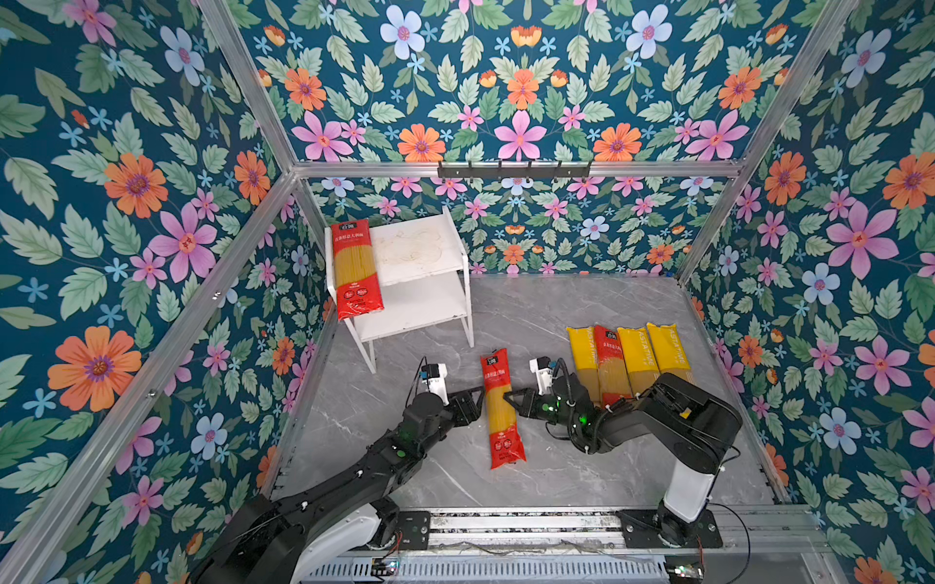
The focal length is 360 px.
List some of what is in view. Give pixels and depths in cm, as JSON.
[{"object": "red spaghetti bag right of pair", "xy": [357, 285], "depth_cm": 72.1}, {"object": "aluminium front rail", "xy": [601, 530], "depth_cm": 76.6}]
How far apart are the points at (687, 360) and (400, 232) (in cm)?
85.1
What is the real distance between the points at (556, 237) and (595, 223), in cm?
12.6
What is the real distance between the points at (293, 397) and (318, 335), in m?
0.217
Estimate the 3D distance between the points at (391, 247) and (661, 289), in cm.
88.8
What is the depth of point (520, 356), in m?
1.030
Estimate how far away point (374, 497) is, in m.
0.586
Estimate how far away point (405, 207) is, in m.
1.068
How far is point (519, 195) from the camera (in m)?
1.033
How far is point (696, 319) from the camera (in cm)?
117.9
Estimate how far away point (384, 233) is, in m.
0.867
